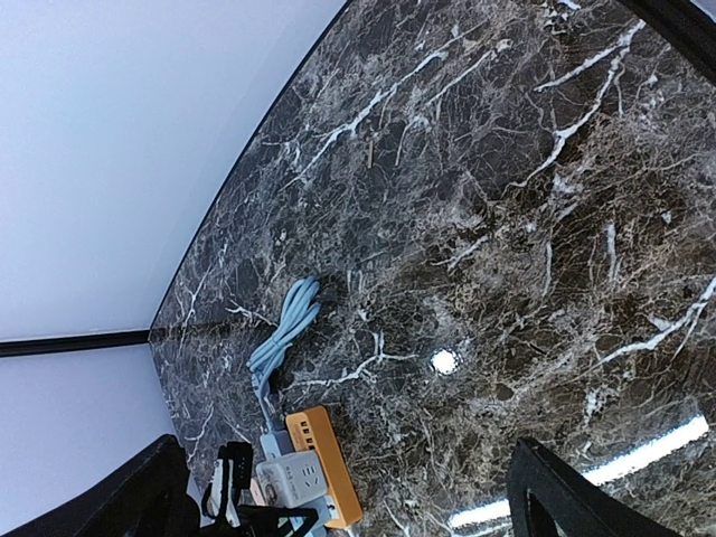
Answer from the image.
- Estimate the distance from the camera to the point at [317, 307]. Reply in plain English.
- Roughly 43.0 cm from the viewpoint.
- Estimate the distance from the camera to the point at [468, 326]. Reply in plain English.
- Roughly 32.3 cm from the viewpoint.
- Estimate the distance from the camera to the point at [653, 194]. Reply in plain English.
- Roughly 21.2 cm from the viewpoint.
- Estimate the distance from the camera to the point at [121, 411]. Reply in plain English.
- Roughly 82.2 cm from the viewpoint.
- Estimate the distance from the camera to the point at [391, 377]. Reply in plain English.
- Roughly 38.2 cm from the viewpoint.
